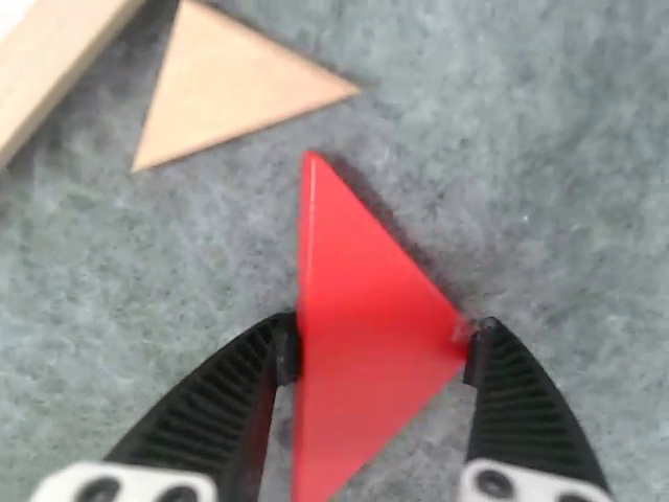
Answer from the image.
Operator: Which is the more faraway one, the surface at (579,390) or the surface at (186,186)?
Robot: The surface at (579,390).
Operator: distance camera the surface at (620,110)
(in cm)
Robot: I'd estimate 10.8 centimeters.
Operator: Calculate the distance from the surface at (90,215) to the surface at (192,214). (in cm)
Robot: The distance is about 2.1 centimeters.
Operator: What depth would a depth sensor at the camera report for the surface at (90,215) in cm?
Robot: Maybe 10.2 centimeters.
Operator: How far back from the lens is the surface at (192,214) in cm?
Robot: That's 10.5 centimeters.
